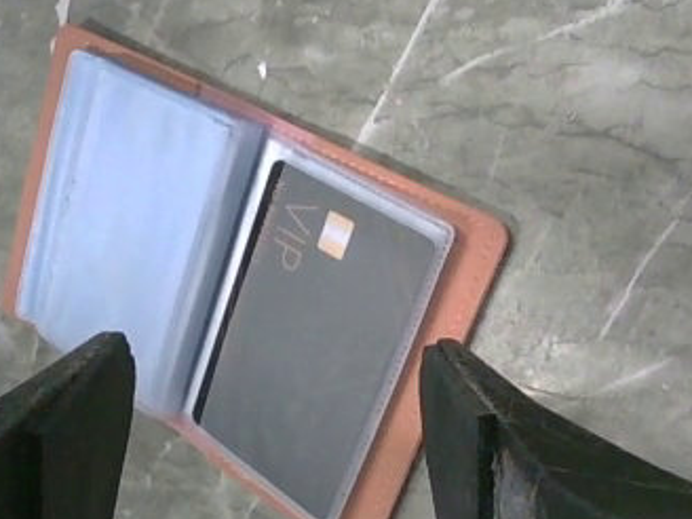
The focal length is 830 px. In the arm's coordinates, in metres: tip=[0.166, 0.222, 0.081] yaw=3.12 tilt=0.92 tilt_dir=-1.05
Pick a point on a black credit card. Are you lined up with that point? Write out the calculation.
Black credit card: pixel (336, 281)
Where the gripper would land if it went straight down: (445, 293)
Error right in the image ≈ -0.030 m
Error up in the image ≈ 0.000 m
Image right, in the arm's axes = (cos(yaw), sin(yaw)) = (cos(3.12), sin(3.12)) = (-1.000, 0.022)
Image up, in the arm's axes = (-sin(yaw), cos(yaw)) = (-0.022, -1.000)
Move = error right * image right + error up * image up = -0.030 * (-1.000, 0.022) + 0.000 * (-0.022, -1.000) = (0.030, -0.001) m
Goal = tip + move = (0.166, 0.222) + (0.030, -0.001) = (0.196, 0.221) m
Distance to move = sqrt(0.030^2 + (-0.001)^2) = 0.030 m
Lined up (within 0.02 m)? 0.030 >= 0.02, so no
